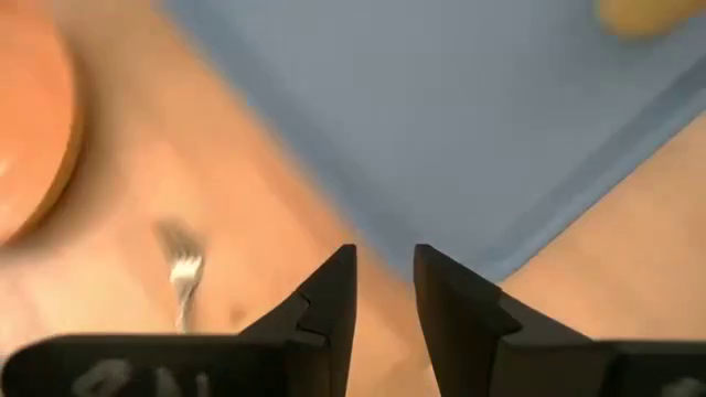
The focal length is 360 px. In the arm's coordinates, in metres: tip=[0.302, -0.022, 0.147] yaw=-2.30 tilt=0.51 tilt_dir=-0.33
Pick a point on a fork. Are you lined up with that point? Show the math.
Fork: pixel (182, 247)
Spot straight below the gripper: (413, 247)
Offset right in the picture ≈ -0.191 m
Offset up in the picture ≈ -0.001 m
Picture right, in the arm's axes = (cos(yaw), sin(yaw)) = (cos(-2.30), sin(-2.30)) = (-0.666, -0.746)
Picture up, in the arm's axes = (-sin(yaw), cos(yaw)) = (0.746, -0.666)
Move = offset right × picture right + offset up × picture up = -0.191 × (-0.666, -0.746) + (-0.001) × (0.746, -0.666) = (0.126, 0.143) m
New position = tip + move = (0.302, -0.022) + (0.126, 0.143) = (0.428, 0.121) m
Distance to move = √(0.126² + 0.143²) = 0.191 m
Lined up (within 0.02 m)? 0.191 ≥ 0.02, so no
